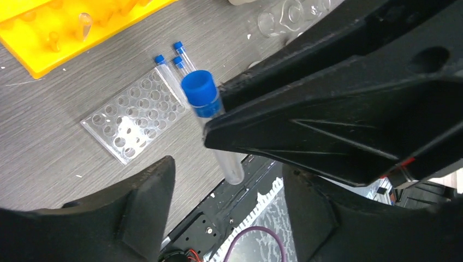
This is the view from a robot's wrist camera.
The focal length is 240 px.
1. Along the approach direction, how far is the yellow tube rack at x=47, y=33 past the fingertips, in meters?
0.177 m
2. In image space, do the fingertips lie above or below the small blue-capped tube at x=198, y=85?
below
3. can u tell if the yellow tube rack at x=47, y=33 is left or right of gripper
left
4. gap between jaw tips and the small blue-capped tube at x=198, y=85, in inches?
2.9 in
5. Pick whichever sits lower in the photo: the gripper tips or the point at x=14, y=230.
the point at x=14, y=230
